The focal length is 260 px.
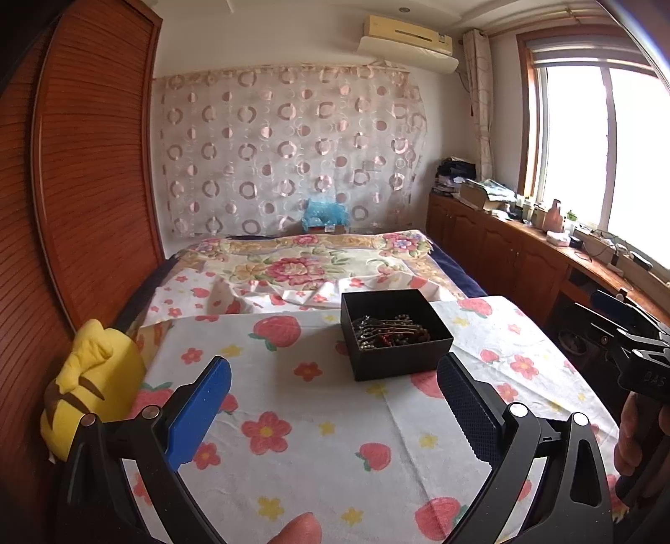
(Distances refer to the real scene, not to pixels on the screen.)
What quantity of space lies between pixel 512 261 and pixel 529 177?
2.699 ft

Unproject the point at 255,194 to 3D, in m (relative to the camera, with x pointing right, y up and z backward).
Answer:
(-0.654, 0.740, -1.959)

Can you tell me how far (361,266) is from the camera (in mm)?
1242

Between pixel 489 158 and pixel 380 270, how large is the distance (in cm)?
158.7

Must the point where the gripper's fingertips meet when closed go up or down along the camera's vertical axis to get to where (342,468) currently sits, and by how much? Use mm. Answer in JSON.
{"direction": "down", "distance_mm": 149}

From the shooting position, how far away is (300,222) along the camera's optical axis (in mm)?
2161

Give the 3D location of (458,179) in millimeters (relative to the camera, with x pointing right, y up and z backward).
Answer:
(1064, 899, -1901)

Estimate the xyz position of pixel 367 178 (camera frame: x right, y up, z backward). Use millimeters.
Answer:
(278, 906, -2055)

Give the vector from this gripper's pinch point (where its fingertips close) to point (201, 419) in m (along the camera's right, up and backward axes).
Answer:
(-0.050, -0.016, 0.052)

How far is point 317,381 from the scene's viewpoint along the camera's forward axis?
1.022ft

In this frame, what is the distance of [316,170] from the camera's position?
1.98 m

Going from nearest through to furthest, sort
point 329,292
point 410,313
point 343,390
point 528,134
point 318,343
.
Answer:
point 343,390, point 318,343, point 410,313, point 329,292, point 528,134

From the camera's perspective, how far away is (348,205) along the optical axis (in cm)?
215.7

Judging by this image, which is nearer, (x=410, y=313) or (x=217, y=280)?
(x=410, y=313)

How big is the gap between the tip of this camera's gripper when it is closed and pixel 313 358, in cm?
23.0

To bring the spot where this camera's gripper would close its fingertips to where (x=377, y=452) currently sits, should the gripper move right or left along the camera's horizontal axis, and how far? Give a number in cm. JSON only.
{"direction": "right", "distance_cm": 4.5}

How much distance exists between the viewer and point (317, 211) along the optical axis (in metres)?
2.11

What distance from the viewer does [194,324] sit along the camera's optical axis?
39.5 cm

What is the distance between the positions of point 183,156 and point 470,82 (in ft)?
8.43

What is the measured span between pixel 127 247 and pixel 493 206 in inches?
85.39

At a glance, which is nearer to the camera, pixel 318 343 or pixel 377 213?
pixel 318 343

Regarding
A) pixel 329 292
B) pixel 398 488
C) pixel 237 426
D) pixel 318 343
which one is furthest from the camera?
pixel 329 292

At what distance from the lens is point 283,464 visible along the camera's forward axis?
210 mm

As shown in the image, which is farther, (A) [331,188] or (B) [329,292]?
(A) [331,188]

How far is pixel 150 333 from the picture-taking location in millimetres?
495

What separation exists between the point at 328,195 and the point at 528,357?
2.02m

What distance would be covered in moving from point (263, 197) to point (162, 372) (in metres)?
1.92
